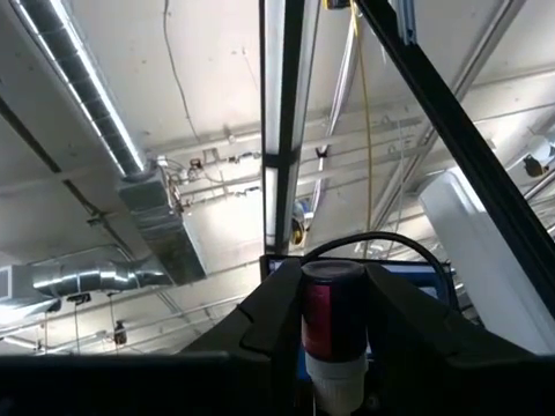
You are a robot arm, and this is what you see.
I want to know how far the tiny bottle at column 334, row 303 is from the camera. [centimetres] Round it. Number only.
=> 9
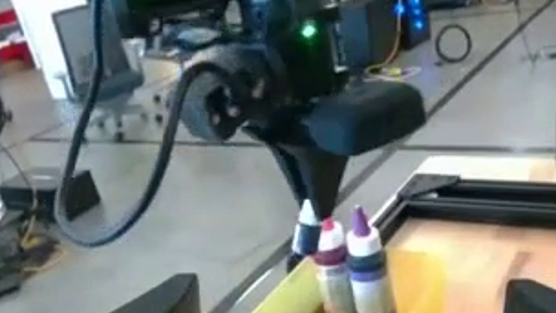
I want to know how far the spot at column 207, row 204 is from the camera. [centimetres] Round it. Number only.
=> 311
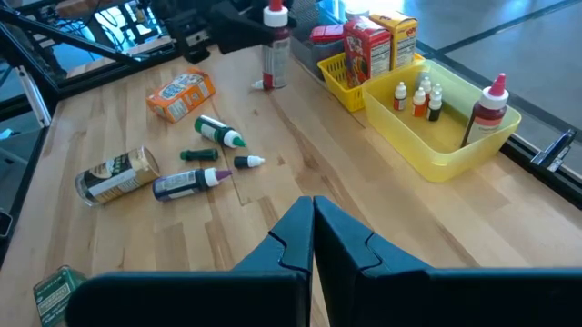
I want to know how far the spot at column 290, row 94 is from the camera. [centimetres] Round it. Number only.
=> 59
